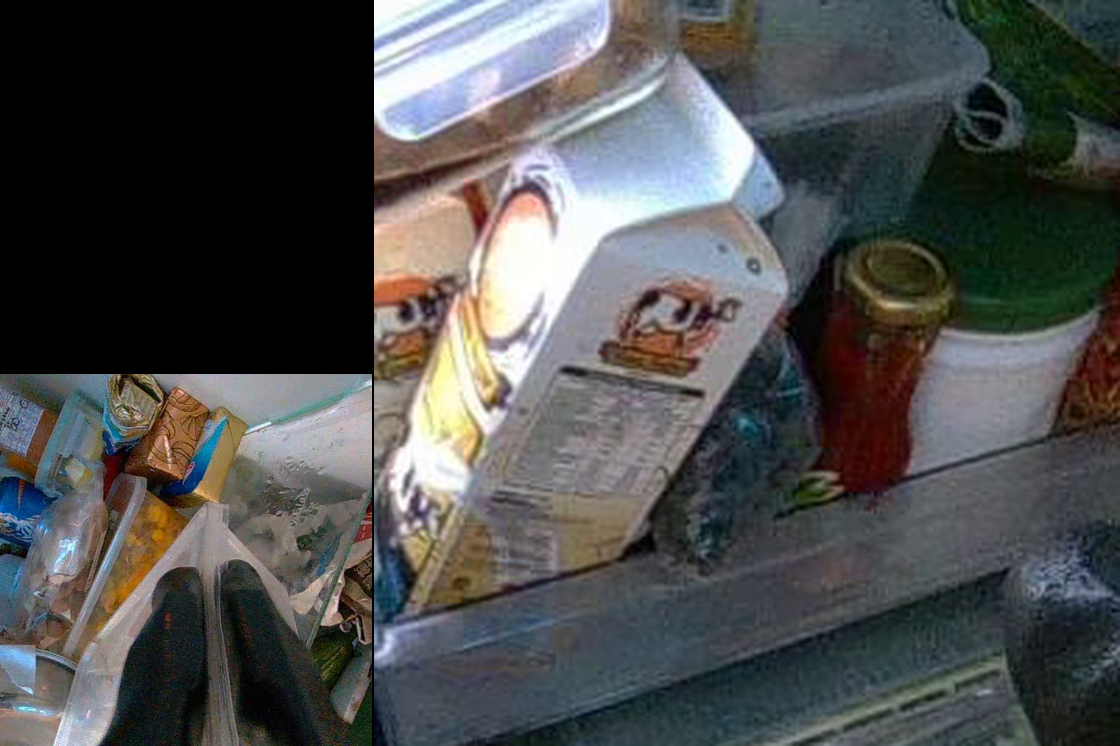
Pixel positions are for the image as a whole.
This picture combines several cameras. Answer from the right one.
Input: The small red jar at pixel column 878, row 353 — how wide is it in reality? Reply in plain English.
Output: 3.5 centimeters, roughly.
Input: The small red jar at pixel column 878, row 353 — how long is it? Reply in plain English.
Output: Probably 9.5 centimeters.
